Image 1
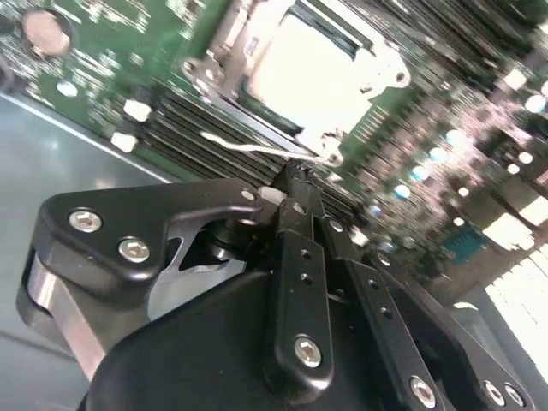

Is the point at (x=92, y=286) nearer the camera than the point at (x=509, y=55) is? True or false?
true
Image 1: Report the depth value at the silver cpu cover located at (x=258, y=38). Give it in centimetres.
approximately 16.2 centimetres
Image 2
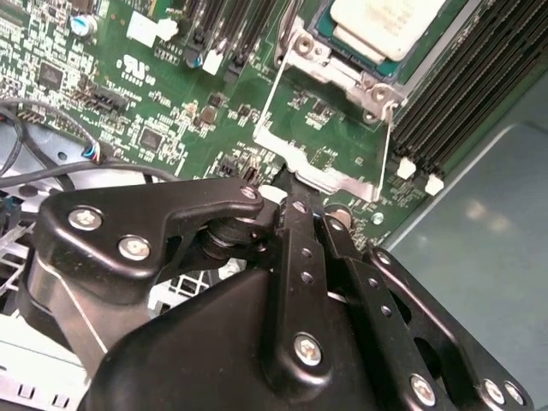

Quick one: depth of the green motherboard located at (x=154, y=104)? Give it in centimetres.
approximately 18.4 centimetres
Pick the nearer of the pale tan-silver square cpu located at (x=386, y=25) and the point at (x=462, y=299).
the pale tan-silver square cpu located at (x=386, y=25)
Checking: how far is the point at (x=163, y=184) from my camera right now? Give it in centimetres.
approximately 9.6 centimetres
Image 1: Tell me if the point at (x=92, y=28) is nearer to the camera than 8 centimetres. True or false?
false
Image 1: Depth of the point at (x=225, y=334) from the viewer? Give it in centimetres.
approximately 6.6 centimetres
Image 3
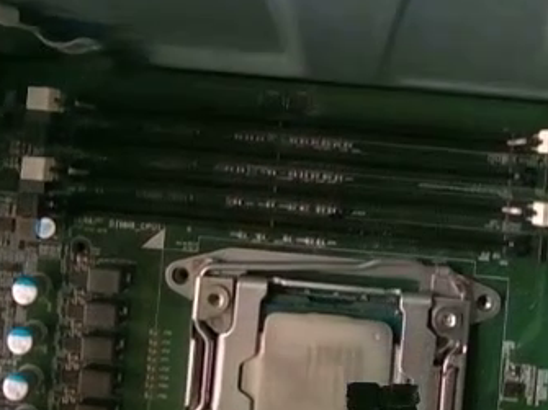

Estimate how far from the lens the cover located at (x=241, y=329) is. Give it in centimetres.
approximately 19.7 centimetres
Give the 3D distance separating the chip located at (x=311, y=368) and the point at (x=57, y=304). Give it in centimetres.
approximately 8.1 centimetres
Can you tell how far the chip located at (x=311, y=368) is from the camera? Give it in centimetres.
approximately 19.4 centimetres
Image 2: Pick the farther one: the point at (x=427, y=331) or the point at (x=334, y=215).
the point at (x=334, y=215)
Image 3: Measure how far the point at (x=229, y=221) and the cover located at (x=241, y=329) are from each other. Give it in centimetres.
approximately 3.3 centimetres
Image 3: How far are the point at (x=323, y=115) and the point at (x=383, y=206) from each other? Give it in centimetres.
approximately 3.4 centimetres
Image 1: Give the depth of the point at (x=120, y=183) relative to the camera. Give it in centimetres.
approximately 19.8 centimetres
